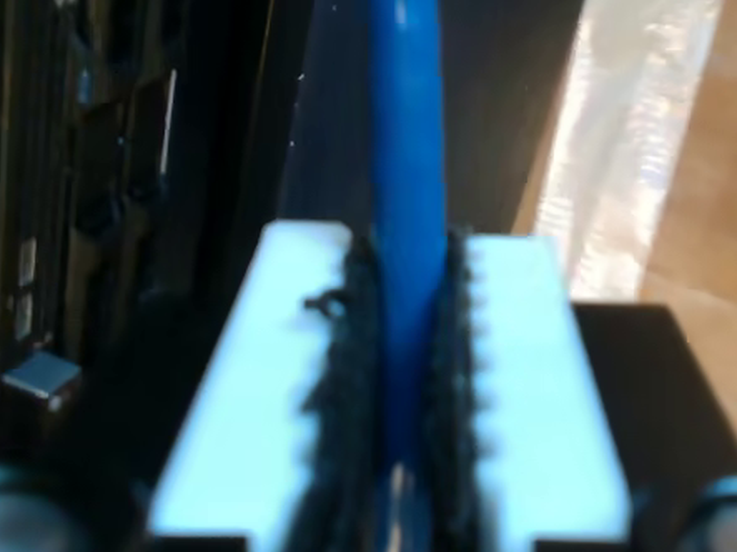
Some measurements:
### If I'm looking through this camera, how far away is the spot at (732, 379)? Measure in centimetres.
Roughly 44.3 cm.

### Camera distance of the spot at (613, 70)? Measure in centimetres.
Roughly 41.7 cm.

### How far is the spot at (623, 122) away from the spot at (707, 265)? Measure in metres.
Roughly 0.072 m.

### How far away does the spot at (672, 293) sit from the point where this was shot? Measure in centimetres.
Roughly 43.8 cm.

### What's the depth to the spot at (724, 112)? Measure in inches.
Roughly 15.9 in.

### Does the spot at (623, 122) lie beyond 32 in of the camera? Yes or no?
No.

